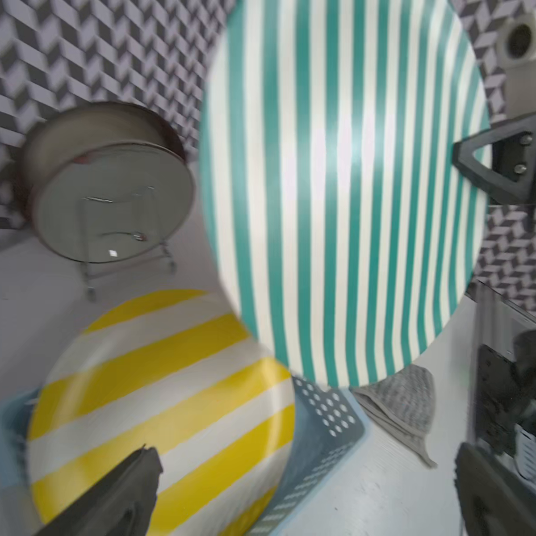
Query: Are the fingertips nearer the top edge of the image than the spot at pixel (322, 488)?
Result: Yep.
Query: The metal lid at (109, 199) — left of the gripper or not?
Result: Yep.
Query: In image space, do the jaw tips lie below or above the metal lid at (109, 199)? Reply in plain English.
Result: In the camera image, the jaw tips are below the metal lid at (109, 199).
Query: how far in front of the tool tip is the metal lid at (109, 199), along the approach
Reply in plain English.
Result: The metal lid at (109, 199) lies ahead of the gripper tips, along the gripper axis, by 30.9 centimeters.
